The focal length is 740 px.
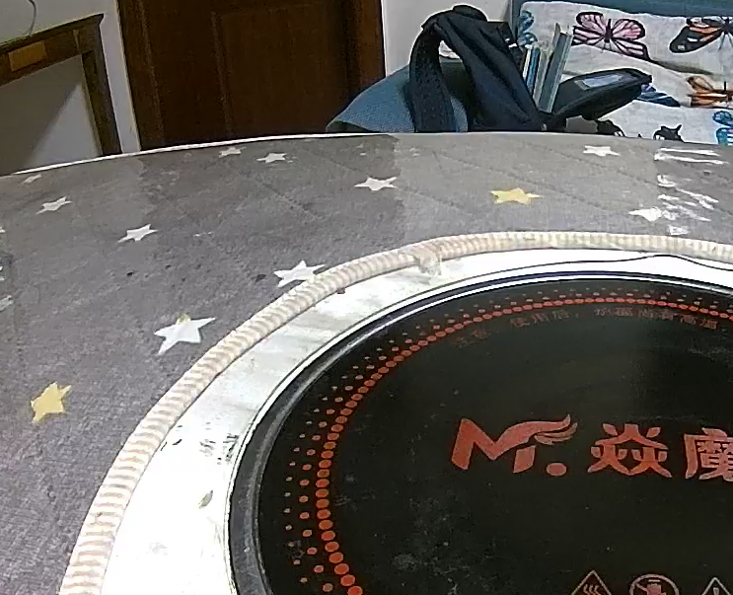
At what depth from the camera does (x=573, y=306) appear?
27.6 cm

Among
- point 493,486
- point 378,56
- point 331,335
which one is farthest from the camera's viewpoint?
point 378,56

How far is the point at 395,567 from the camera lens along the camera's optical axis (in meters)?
0.172

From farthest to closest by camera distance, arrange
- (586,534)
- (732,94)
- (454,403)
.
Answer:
1. (732,94)
2. (454,403)
3. (586,534)

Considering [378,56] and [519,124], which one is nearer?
[519,124]

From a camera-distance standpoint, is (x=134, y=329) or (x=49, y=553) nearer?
(x=49, y=553)

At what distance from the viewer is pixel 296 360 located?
0.263 meters

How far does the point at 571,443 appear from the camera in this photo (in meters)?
0.206

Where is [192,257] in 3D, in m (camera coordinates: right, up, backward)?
(-0.087, 0.022, -0.361)

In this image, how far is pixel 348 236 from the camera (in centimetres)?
35.7

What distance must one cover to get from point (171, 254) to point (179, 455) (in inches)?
6.67

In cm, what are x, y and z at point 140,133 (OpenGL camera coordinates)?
(-76.4, 57.1, -235.7)

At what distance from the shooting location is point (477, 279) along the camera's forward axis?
0.994 feet

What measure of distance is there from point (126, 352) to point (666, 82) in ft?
5.048

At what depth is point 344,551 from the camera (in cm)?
17.9

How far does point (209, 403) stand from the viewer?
0.806ft

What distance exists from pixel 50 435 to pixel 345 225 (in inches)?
7.25

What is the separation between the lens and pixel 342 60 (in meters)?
2.278

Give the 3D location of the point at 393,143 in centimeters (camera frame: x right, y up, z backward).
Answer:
(1.6, 10.6, -49.9)

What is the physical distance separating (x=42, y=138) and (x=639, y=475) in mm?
2652

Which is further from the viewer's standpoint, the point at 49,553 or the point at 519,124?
the point at 519,124

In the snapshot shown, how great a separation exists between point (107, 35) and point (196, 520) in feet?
7.838

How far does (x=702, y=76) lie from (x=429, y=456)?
1.594m
